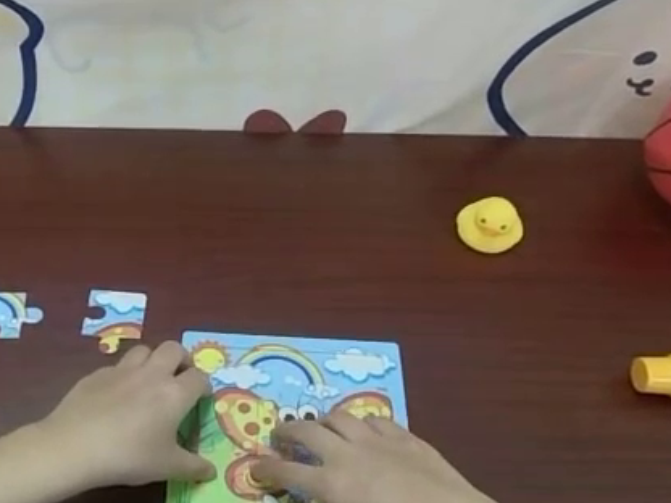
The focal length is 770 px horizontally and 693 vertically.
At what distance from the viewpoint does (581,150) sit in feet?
2.288

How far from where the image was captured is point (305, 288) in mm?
568

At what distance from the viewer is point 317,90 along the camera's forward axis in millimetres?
649

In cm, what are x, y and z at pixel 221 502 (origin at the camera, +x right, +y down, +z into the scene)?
(-6.6, 16.5, 44.9)

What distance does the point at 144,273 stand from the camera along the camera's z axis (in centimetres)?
55.6

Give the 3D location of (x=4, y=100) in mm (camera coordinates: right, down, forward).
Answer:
(-273, -141, 603)

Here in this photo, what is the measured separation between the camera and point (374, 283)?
1.911 ft

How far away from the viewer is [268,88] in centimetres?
64.5

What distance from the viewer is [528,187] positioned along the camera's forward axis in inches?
26.14

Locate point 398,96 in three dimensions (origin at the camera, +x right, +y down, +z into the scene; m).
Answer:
(0.048, -0.141, 0.657)

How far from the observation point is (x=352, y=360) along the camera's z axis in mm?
531

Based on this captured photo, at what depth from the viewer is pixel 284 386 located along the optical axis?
20.00 inches
